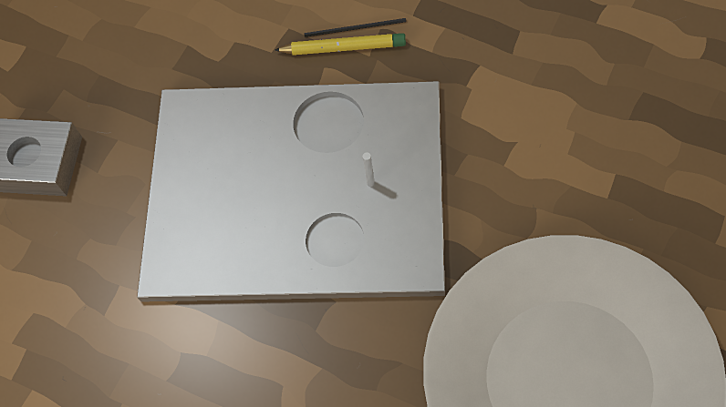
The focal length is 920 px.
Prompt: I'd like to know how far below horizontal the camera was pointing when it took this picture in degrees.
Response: about 64°

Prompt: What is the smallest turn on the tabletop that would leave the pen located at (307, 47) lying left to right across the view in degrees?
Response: about 3°

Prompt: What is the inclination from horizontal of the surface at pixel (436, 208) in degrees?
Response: about 0°

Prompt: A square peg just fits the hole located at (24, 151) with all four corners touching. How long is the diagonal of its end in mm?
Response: about 24 mm

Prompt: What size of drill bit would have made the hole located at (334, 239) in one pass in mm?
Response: about 39 mm

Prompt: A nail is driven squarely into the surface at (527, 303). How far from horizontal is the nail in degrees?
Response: about 66°

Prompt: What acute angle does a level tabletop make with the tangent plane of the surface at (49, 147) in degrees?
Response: about 0°

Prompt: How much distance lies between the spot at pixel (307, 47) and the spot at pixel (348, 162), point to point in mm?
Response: about 102 mm

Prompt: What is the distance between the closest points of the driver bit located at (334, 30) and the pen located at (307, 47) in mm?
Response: about 8 mm

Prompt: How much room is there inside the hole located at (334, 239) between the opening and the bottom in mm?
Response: about 4 mm

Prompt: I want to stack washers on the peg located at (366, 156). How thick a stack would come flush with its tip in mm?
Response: about 38 mm

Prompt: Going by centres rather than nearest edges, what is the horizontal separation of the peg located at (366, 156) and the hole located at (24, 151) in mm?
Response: about 240 mm

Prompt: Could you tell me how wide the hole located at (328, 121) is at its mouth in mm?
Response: about 50 mm

